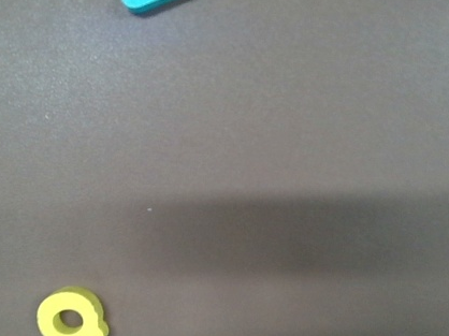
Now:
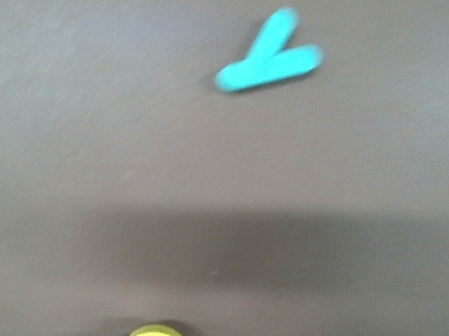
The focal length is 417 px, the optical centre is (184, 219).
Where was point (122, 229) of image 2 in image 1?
[49, 171]
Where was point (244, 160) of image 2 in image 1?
[163, 84]
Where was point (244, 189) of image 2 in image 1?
[168, 115]
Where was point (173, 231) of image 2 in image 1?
[100, 168]
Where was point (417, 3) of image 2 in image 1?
out of view
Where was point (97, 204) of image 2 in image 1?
[20, 148]
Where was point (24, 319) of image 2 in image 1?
out of view
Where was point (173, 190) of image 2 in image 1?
[94, 124]
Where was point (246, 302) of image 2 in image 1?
[186, 236]
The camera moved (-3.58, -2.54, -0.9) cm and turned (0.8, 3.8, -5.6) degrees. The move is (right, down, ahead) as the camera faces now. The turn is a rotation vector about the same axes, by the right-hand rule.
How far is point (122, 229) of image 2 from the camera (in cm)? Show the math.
In image 1: (49, 171)
Lens distortion: small
Without the rotation = (49, 171) rotated by (-0.8, -3.8, 5.6) degrees = (23, 161)
Parallax in x = 23 - 122 = -99 px
Pixels from centre = 23 - 184 = -161 px
Depth = (focal length · move right - pixels from centre · move ahead) / parallax = (417 · (-3.58) - (-161) · (-0.9)) / (-99) = (-1492.86 - 144.9) / (-99) = -1637.76 / (-99) = 16.5 cm
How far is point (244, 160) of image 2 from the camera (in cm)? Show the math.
In image 1: (163, 84)
Lens distortion: small
Without the rotation = (163, 84) rotated by (-0.8, -3.8, 5.6) degrees = (148, 87)
Parallax in x = 148 - 244 = -96 px
Pixels from centre = 148 - 184 = -36 px
Depth = (focal length · move right - pixels from centre · move ahead) / parallax = (417 · (-3.58) - (-36) · (-0.9)) / (-96) = (-1492.86 - 32.4) / (-96) = -1525.26 / (-96) = 15.9 cm
